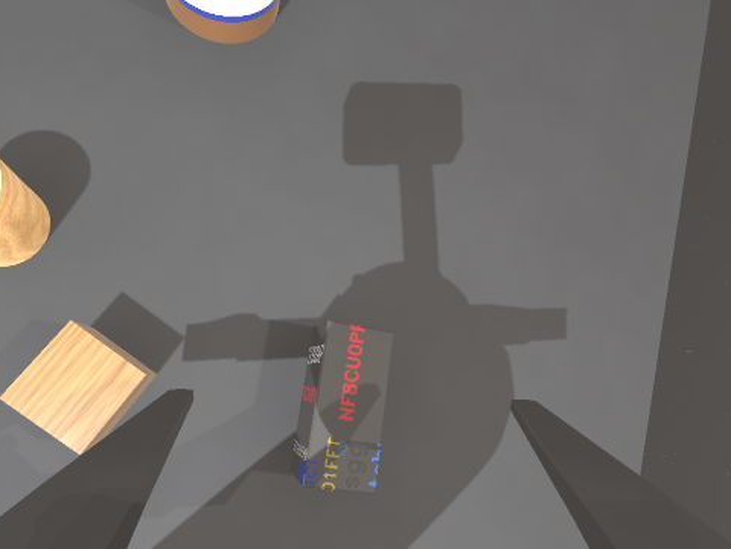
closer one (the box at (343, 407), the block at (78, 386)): the block
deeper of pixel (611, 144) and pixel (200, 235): pixel (611, 144)
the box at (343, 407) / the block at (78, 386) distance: 9 centimeters
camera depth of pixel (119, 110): 21 centimeters
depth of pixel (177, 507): 19 centimeters
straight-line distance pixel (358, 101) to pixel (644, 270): 19 centimeters
